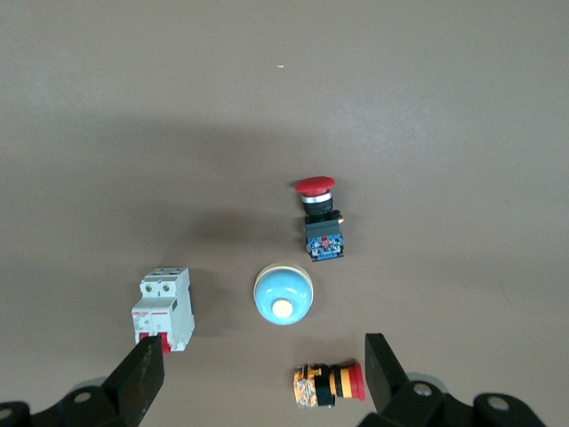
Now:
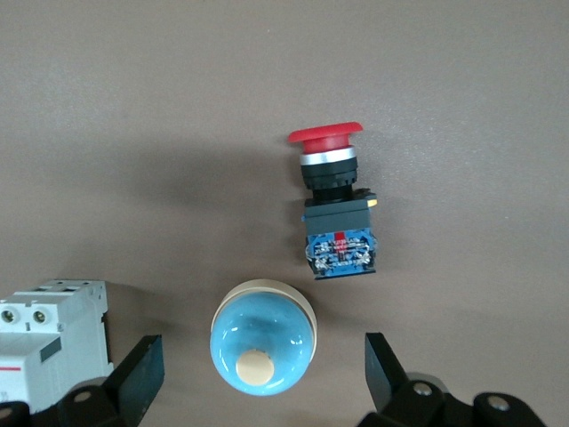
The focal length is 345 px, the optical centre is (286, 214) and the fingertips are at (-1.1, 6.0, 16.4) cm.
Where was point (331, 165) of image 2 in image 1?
[318, 203]
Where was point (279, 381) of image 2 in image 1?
[295, 315]
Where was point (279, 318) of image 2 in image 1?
[293, 283]
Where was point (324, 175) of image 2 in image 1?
[315, 208]
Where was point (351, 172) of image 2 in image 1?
[329, 205]
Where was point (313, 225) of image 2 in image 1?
[310, 233]
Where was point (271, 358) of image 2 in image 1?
[291, 303]
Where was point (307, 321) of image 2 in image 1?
[307, 283]
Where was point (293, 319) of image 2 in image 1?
[300, 283]
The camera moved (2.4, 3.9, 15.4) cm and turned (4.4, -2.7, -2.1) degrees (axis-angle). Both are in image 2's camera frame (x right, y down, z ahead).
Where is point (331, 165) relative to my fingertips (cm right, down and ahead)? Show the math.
Same point in image 1: (318, 203)
Lens distortion: small
Without the rotation = (318, 203) rotated by (-4.4, 2.7, 2.1) degrees = (334, 231)
Parallax in y = 231 - 165 = 66 px
Pixels from centre = 231 - 214 = 17 px
Depth = (focal length · move down - pixels from centre · move ahead) / parallax = (345 · 3.9 - 17 · 15.4) / 66 = (1345.5 - 261.8) / 66 = 1083.7 / 66 = 16.4 cm
Right of the camera = (x - centre x) · depth / focal length = (331 - 286) · 16.4 / 345 = 2.1 cm
Down from the camera = (y - centre y) · depth / focal length = (165 - 214) · 16.4 / 345 = -2.3 cm
From the fingertips = (right, down, depth) - fingertips = (2.1, -2.3, 16.4) - (-1.1, 6.0, 16.4) = (3.2, -8.3, 0.0) cm
Between the fingers? no
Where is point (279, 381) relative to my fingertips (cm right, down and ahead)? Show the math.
Same point in image 1: (295, 315)
Lens distortion: small
Without the rotation = (295, 315) rotated by (-4.4, 2.7, 2.1) degrees = (307, 345)
Parallax in y = 345 - 381 = -36 px
Pixels from centre = 345 - 214 = 131 px
Depth = (focal length · move down - pixels from centre · move ahead) / parallax = (345 · 3.9 - 131 · 15.4) / (-36) = (1345.5 - 2017.4) / (-36) = -671.9 / (-36) = 18.7 cm
Right of the camera = (x - centre x) · depth / focal length = (279 - 286) · 18.7 / 345 = -0.4 cm
Down from the camera = (y - centre y) · depth / focal length = (381 - 214) · 18.7 / 345 = 9.1 cm
From the fingertips = (right, down, depth) - fingertips = (-0.4, 9.1, 18.7) - (-1.1, 6.0, 16.4) = (0.7, 3.1, 2.3) cm
Between the fingers? no
